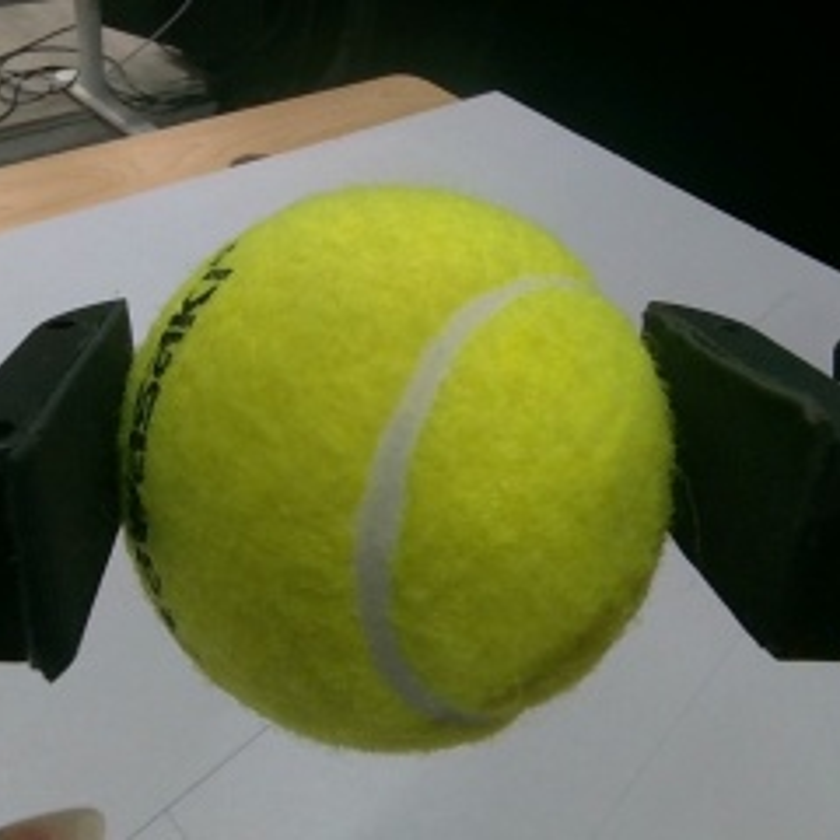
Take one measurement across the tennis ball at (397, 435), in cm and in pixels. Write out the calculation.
Real span: about 5.4 cm
Edges: (397, 187), (397, 747)
Apparent span = 747 - 187 = 560 px
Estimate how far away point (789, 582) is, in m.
0.079
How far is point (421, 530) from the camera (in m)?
0.060
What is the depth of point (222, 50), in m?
1.942
